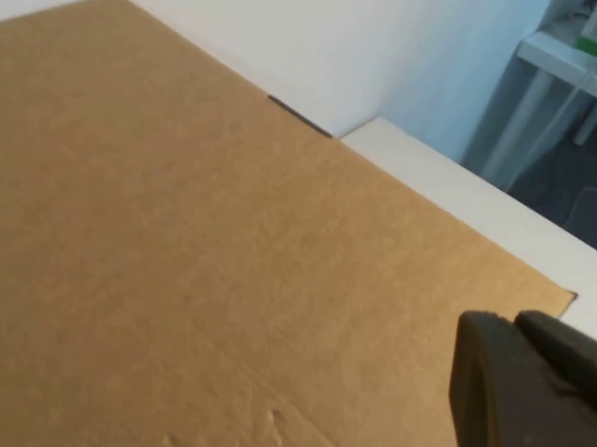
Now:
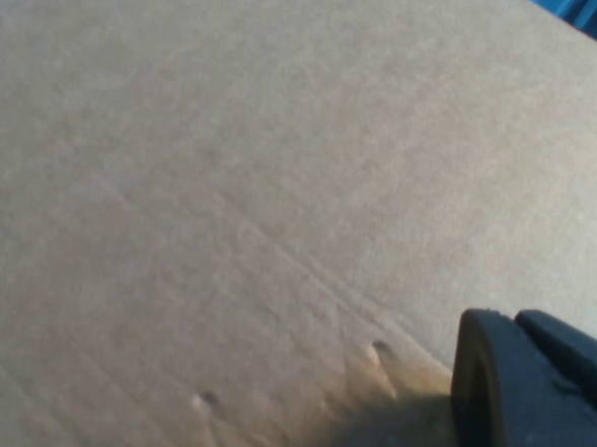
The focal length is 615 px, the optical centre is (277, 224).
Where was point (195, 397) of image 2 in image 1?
[165, 438]
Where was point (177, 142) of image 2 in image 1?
[167, 290]
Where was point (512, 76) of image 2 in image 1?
[387, 243]
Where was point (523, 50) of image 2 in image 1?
[398, 225]
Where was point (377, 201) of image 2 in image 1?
[285, 326]
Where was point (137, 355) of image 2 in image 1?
[135, 414]
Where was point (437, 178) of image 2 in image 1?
[325, 312]
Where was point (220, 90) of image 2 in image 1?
[196, 257]
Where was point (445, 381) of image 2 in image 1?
[312, 434]
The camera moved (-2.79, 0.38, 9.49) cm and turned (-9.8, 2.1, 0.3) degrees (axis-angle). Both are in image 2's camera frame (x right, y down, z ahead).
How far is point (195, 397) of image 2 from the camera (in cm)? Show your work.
Match in image 1: (165, 438)
Lens distortion: small
Corrected for the turn = (165, 438) rotated by (9.8, -2.1, -0.3) degrees = (148, 327)
Parallax in y = 327 - 397 = -70 px
Pixels from centre = 327 - 224 = 103 px
Depth = (focal length * move down - pixels from centre * move ahead) / parallax = (615 * 0.38 - 103 * 9.49) / (-70) = (233.7 - 977.47) / (-70) = -743.77 / (-70) = 10.6 cm
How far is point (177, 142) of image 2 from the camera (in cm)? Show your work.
Match in image 1: (167, 290)
Lens distortion: small
Corrected for the turn = (167, 290) rotated by (9.8, -2.1, -0.3) degrees = (144, 185)
Parallax in y = 185 - 142 = 43 px
Pixels from centre = 185 - 224 = -39 px
Depth = (focal length * move down - pixels from centre * move ahead) / parallax = (615 * 0.38 - (-39) * 9.49) / 43 = (233.7 - (-370.11)) / 43 = 603.81 / 43 = 14.0 cm
